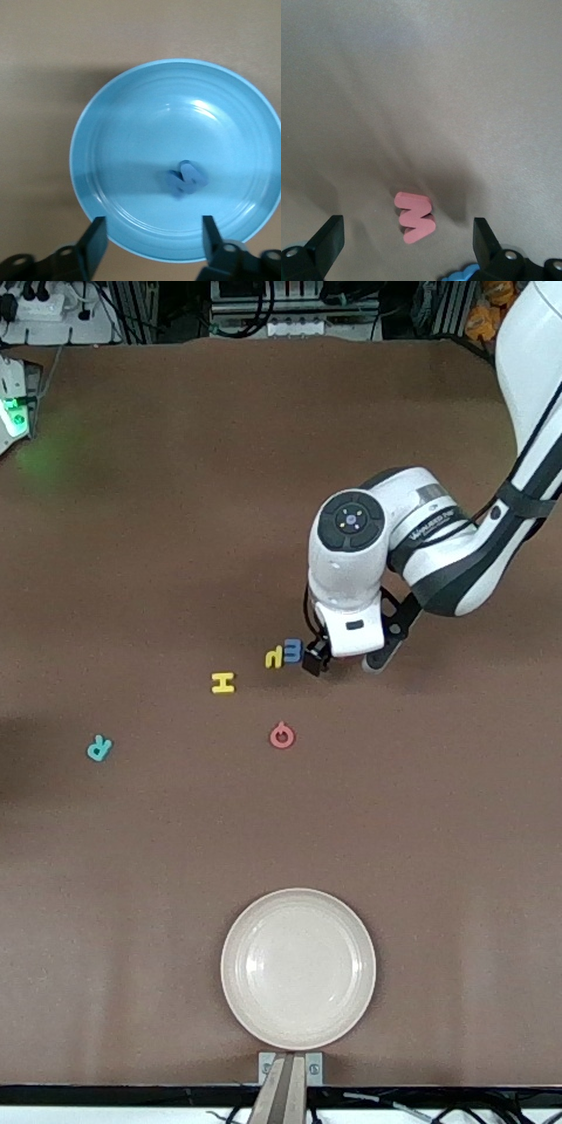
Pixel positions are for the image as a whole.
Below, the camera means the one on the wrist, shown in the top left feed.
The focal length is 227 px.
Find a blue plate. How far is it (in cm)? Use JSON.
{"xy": [127, 99], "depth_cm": 20.3}
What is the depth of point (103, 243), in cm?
14.7
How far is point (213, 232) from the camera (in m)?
0.130
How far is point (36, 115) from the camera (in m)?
0.218
